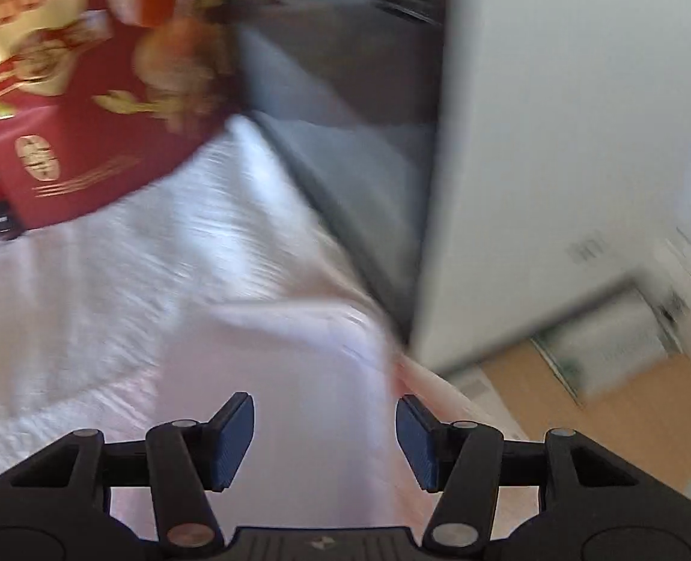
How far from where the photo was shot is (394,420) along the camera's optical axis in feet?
0.747

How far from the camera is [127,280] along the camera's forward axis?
299 mm

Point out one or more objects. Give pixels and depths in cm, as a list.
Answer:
- plate (281, 373): 24.7 cm

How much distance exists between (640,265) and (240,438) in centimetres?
29.6

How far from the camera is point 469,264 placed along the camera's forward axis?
17.6cm

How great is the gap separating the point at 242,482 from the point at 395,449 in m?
0.080

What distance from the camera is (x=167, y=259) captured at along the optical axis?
1.020 feet

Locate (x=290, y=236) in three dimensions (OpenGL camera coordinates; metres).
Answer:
(-0.035, 0.029, -0.289)

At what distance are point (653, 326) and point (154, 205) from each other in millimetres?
400

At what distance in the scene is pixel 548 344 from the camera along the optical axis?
261 mm

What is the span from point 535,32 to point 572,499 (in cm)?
12.2

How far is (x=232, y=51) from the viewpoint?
394 mm

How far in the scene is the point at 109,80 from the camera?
29.6 centimetres

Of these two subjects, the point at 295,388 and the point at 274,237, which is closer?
the point at 295,388

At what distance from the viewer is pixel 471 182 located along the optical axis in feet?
0.471

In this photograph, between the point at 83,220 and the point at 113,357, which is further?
the point at 83,220

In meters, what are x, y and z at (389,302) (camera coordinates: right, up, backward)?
(0.022, -0.011, -0.226)

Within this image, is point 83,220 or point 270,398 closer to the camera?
point 270,398
